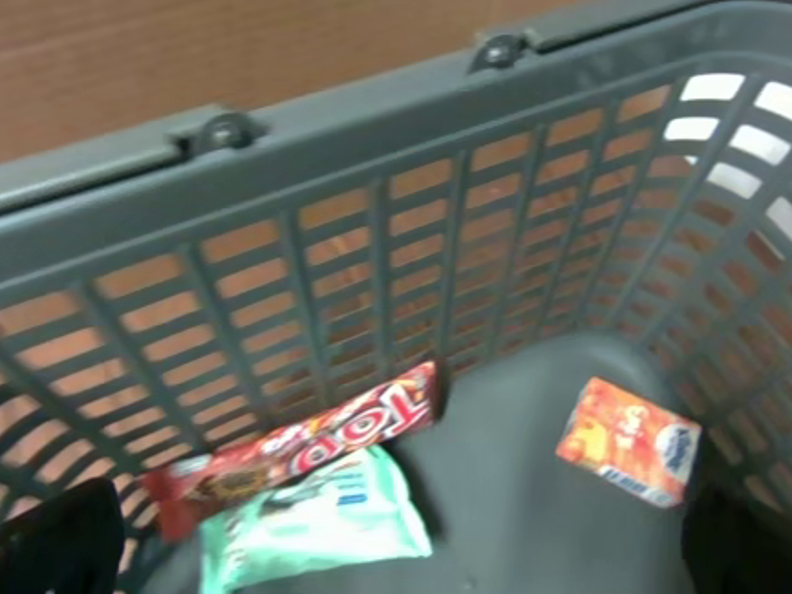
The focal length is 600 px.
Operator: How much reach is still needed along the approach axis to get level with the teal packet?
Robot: It's 166 millimetres.
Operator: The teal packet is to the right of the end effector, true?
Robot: No
